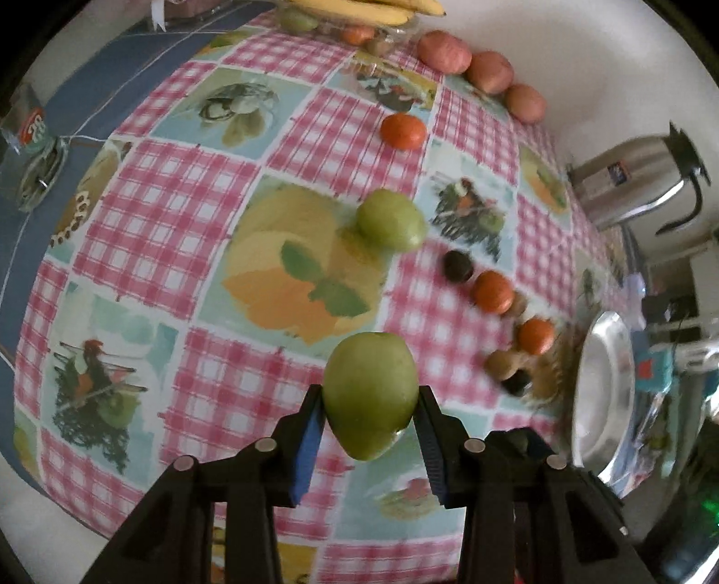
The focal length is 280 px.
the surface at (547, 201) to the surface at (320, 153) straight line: 28.7cm
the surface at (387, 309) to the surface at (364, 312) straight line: 1.7cm
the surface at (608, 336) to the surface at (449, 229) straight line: 30.8cm
